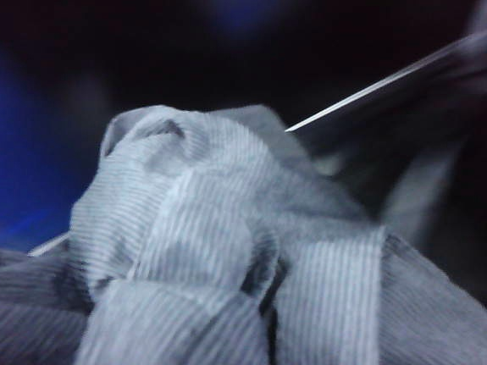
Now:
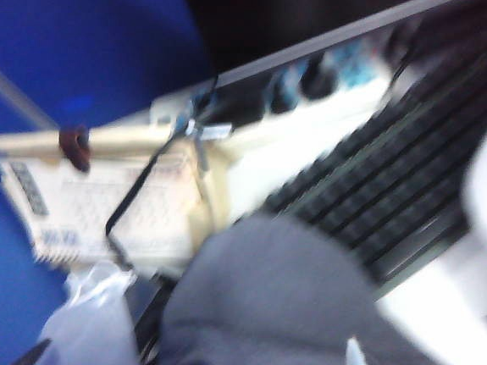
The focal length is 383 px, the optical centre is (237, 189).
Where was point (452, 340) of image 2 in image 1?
out of view
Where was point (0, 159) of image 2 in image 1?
out of view
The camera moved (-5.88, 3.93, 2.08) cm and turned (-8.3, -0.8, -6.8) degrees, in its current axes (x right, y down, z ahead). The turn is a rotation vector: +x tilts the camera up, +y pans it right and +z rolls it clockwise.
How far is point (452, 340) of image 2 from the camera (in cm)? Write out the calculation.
In image 1: out of view, so can't triangulate
Estimated depth: about 31.9 cm
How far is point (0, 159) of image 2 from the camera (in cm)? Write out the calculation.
In image 1: out of view, so can't triangulate
Estimated depth: about 34.6 cm
